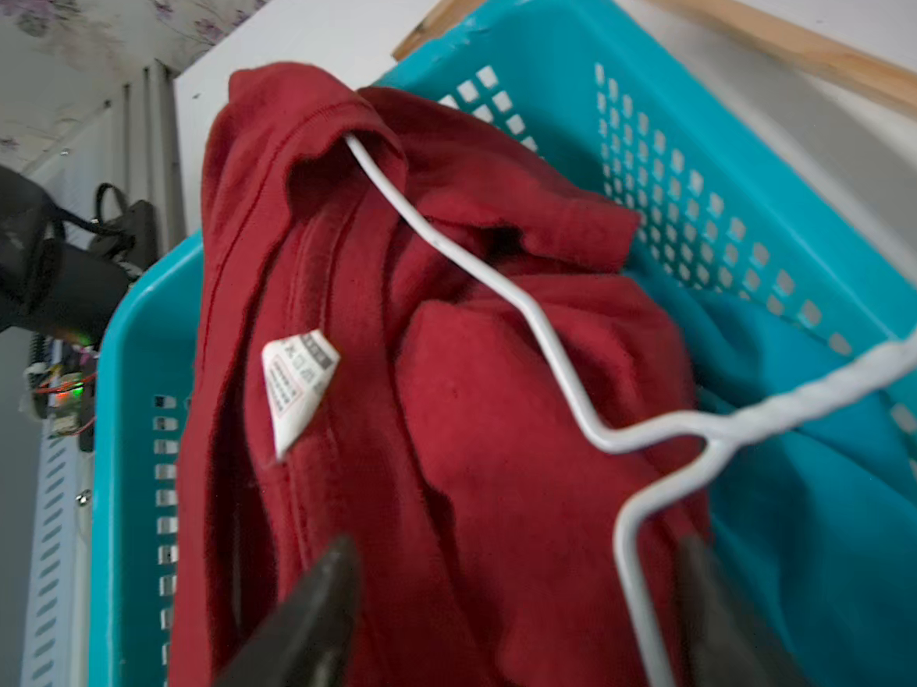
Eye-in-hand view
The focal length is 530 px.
Your fingertips get to the basket at (553,68) if you move the hand 1.7 centimetres right, 5.8 centimetres up and 18.2 centimetres forward.
